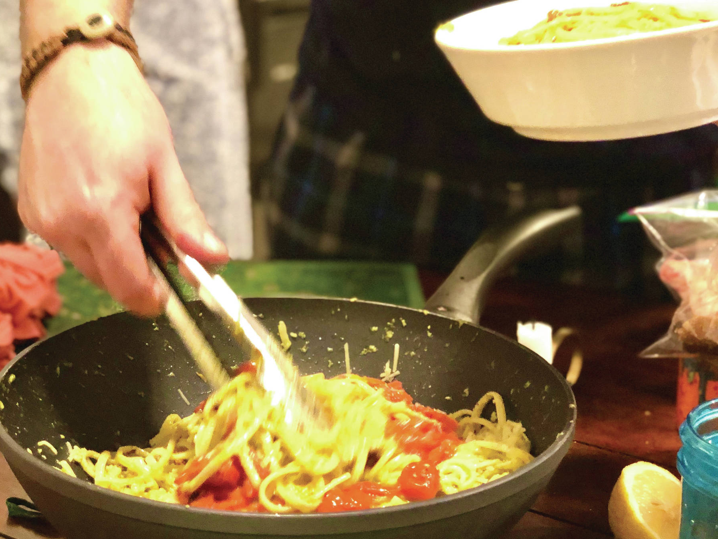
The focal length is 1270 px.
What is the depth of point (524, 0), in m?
0.765
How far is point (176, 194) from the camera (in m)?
0.697
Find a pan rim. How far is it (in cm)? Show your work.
Position in the image: (290, 522)
Opposite edges: (4, 456), (556, 464)
Apparent size = sqrt((556 - 4)^2 + (464 - 456)^2) = 552 px
True size: about 24.2 cm
Depth = focal length * true size / apparent size = 1270 * 24.2 / 552 = 55.7 cm
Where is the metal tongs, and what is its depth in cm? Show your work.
Position in the image: (234, 322)
Opposite edges: (141, 222), (316, 427)
Apparent size = sqrt((316 - 141)^2 + (427 - 222)^2) = 270 px
True size: about 14.4 cm
Depth = focal length * true size / apparent size = 1270 * 14.4 / 270 = 67.7 cm
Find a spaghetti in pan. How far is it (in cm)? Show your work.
Position in the image: (314, 464)
Opposite edges: (62, 464), (527, 438)
Apparent size = sqrt((527 - 62)^2 + (464 - 438)^2) = 466 px
True size: about 25.1 cm
Depth = focal length * true size / apparent size = 1270 * 25.1 / 466 = 68.4 cm
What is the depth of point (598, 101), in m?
0.668
